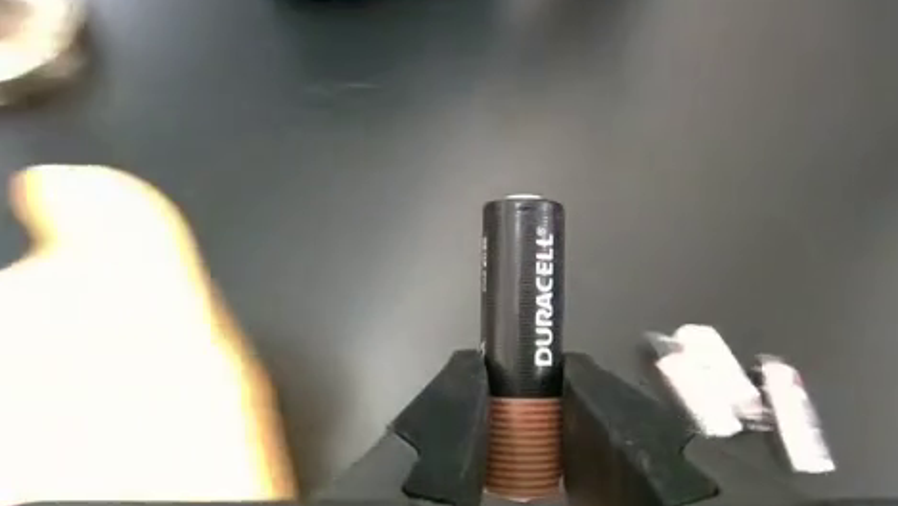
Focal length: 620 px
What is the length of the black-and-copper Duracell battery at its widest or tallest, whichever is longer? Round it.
Roughly 5 centimetres
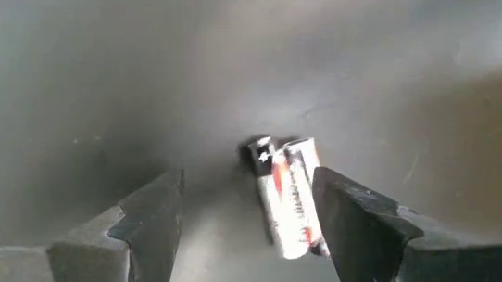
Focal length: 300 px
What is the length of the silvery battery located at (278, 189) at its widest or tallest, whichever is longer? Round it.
Roughly 6 centimetres
